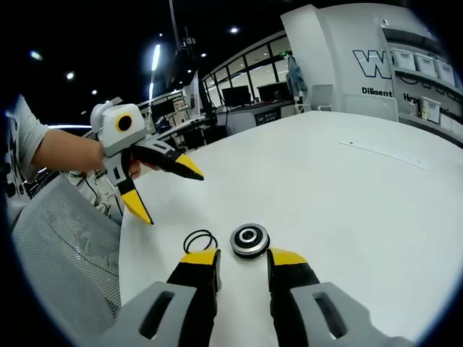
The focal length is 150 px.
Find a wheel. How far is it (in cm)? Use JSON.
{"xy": [249, 241], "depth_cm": 15.1}
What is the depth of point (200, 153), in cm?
55.6
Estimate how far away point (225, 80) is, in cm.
421.8
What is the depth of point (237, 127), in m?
2.362
